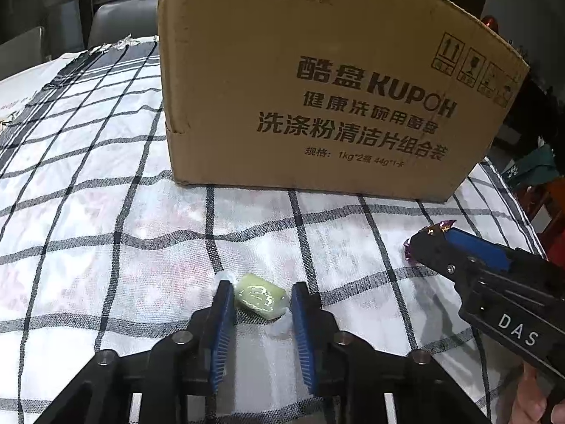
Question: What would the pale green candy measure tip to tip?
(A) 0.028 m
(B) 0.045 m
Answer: (A) 0.028 m

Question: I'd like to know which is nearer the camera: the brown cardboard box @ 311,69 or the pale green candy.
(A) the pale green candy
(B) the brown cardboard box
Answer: (B) the brown cardboard box

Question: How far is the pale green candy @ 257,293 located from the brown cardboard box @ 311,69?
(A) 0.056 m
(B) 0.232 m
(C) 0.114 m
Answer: (C) 0.114 m

